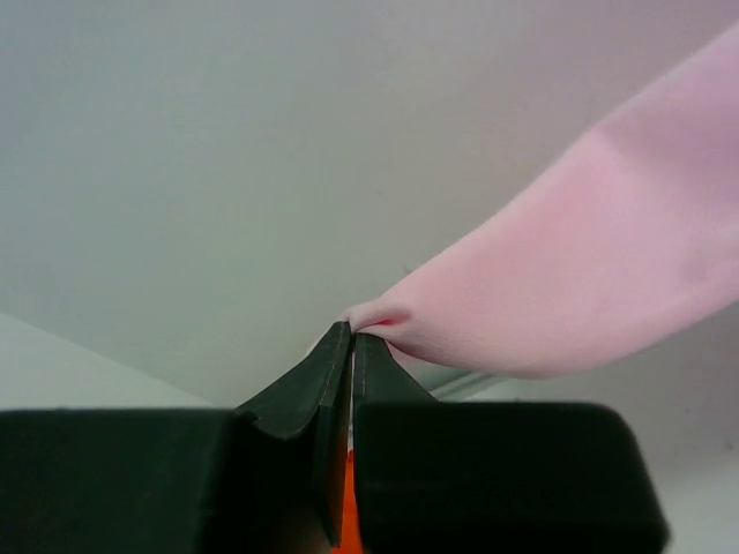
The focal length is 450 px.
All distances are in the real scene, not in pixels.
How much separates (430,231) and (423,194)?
4.8 cm

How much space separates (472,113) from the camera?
1.290ft

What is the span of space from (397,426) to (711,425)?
1.836 feet

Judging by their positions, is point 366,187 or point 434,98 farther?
point 366,187

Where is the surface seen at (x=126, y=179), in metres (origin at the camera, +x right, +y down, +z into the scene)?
(-0.224, -0.095, 0.407)

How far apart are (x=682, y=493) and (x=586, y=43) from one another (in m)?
0.43

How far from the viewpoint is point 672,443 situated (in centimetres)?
46.5

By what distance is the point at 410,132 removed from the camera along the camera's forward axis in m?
0.40

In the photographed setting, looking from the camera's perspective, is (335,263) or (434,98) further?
(335,263)

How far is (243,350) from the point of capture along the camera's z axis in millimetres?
596

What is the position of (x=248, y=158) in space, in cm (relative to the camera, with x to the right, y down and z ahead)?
(-11.1, -11.2, 40.5)

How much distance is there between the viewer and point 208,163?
404 millimetres

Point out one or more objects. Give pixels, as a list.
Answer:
- cloth (554,278)

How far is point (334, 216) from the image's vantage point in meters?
0.46

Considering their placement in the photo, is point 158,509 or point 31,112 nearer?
point 158,509

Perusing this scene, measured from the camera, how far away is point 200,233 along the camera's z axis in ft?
1.50

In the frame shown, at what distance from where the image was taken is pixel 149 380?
0.60 metres

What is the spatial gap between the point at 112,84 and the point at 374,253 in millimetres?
281
